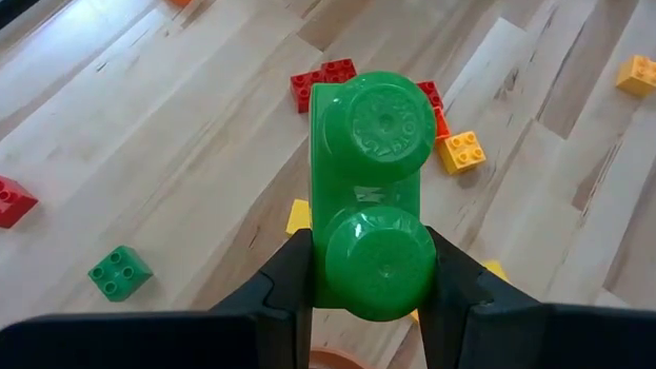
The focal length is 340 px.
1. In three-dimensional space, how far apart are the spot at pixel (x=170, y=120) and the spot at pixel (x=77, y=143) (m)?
The distance is about 0.086 m.
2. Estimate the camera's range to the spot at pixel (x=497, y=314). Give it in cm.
Roughly 5.6 cm from the viewpoint.
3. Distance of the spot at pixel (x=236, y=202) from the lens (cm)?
Roughly 31.2 cm from the viewpoint.
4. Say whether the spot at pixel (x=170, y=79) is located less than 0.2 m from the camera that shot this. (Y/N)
N
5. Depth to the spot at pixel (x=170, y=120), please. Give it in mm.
It's 330 mm away.
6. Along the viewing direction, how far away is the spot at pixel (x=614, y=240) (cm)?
Somewhere near 32.9 cm.
